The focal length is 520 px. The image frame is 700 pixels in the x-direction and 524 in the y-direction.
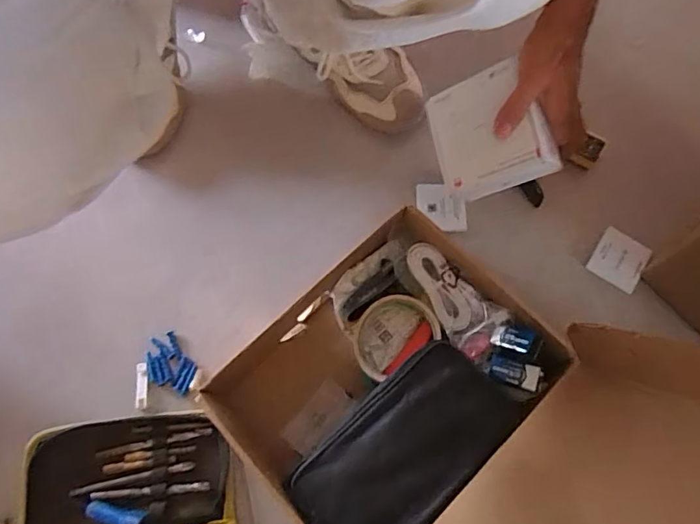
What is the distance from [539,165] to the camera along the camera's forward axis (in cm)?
49.9

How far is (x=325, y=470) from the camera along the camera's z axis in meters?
0.46

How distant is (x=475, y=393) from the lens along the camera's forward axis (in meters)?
0.48

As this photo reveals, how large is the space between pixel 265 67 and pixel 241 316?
1.071ft

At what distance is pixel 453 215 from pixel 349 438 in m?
0.28

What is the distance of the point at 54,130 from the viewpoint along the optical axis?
0.28m

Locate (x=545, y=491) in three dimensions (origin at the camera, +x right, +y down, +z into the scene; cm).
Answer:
(15.2, 17.7, 40.3)

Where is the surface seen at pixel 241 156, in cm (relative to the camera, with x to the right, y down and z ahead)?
(-14.2, -13.9, 67.6)

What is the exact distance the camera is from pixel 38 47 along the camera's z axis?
0.28 metres

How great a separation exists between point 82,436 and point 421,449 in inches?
13.38

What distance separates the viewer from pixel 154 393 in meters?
0.54

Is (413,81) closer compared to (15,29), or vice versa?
(15,29)

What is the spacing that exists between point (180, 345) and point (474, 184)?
357 mm

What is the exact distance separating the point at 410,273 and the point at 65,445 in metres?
0.39

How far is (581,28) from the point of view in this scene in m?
0.47

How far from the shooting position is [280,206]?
2.119ft

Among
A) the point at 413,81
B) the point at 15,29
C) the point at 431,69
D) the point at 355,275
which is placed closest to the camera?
the point at 15,29

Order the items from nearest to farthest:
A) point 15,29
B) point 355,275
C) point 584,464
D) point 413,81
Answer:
point 15,29
point 584,464
point 355,275
point 413,81

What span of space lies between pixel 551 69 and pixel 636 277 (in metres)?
0.26

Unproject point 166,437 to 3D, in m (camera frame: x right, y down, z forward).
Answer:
(-0.184, 0.176, 0.522)

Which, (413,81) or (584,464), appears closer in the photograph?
(584,464)

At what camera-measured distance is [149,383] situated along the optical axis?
546 mm

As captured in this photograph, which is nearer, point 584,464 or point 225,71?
point 584,464
